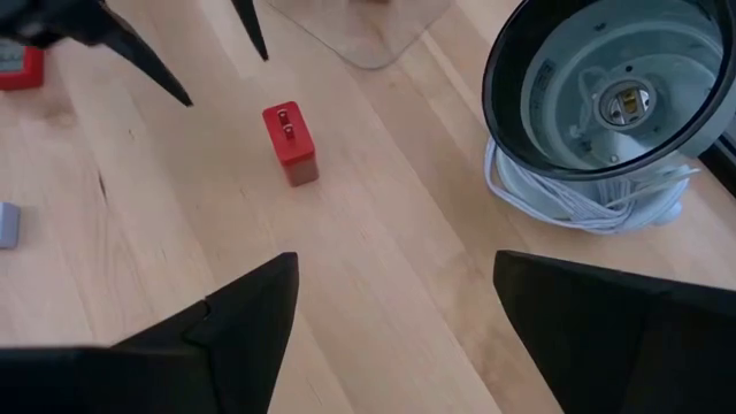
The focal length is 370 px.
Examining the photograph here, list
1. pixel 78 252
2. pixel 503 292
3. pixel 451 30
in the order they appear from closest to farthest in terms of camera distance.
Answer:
1. pixel 503 292
2. pixel 78 252
3. pixel 451 30

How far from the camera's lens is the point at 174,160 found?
322 millimetres

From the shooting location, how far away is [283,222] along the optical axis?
31.0 centimetres

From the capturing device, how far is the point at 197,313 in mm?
69

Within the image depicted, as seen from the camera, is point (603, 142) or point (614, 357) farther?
point (603, 142)

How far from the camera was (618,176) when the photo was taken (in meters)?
0.190

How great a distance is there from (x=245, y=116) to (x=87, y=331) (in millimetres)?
210

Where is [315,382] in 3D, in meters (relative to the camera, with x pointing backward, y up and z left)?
(-0.274, -0.129, 0.038)

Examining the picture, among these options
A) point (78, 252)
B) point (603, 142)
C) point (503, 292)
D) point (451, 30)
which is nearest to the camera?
point (503, 292)

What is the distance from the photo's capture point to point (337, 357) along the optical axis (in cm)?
28.0

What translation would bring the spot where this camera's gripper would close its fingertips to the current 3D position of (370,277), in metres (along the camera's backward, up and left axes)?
(-0.190, -0.038, 0.008)

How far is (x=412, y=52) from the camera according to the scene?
1.210 ft

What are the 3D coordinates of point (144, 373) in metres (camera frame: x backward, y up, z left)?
(-0.045, -0.020, 0.027)

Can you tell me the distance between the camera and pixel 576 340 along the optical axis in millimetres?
73

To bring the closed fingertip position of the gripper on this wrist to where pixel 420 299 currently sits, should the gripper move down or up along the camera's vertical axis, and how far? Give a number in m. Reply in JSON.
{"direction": "down", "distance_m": 0.055}

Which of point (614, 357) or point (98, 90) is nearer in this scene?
point (614, 357)

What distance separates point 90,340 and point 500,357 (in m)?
0.309

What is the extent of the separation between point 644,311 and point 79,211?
0.373m

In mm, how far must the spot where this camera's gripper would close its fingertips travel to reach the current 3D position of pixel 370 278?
194

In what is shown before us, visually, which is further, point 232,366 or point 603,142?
point 603,142

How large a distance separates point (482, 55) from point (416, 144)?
0.122 metres

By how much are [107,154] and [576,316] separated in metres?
0.370

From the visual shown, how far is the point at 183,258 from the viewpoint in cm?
29.7

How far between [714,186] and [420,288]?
29.0 cm

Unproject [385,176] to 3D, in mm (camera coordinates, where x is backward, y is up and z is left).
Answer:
(-327, 26, -16)

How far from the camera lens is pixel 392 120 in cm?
34.5

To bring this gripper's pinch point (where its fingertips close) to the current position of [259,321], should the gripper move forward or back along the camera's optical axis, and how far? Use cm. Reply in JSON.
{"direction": "back", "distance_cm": 3.2}
